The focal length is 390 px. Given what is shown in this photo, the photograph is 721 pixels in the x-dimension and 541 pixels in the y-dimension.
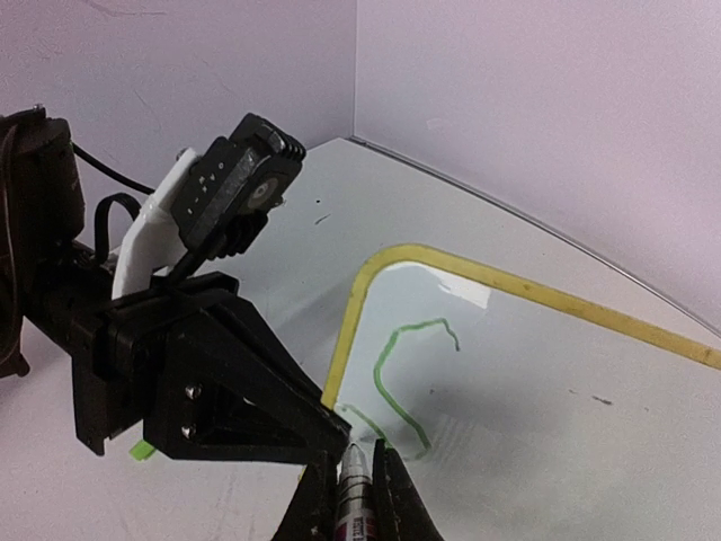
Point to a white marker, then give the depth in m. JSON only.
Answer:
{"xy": [356, 502], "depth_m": 0.072}

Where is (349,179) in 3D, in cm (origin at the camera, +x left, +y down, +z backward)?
(0.5, -12.9, -53.5)

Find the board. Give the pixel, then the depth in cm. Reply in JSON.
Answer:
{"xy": [541, 382], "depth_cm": 12.0}

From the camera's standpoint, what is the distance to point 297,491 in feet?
0.238

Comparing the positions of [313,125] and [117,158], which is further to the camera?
[313,125]

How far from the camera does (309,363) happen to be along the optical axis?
31.7 cm

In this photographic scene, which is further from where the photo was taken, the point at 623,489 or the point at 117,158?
the point at 117,158

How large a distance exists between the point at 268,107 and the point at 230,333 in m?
0.458

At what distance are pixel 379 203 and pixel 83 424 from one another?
0.424 metres

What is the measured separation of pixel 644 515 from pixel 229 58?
0.566m

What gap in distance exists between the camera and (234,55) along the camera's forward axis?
1.429 feet

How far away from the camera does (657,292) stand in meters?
0.384

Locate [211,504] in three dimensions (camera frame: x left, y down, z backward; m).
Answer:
(0.098, 0.161, -0.224)

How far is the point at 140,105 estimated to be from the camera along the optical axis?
1.240 feet

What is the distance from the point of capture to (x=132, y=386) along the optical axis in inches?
4.97

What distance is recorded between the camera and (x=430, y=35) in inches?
18.73

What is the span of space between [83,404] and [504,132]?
0.537 meters

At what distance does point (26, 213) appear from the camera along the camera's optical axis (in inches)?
5.00

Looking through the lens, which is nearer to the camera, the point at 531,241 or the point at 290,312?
the point at 290,312
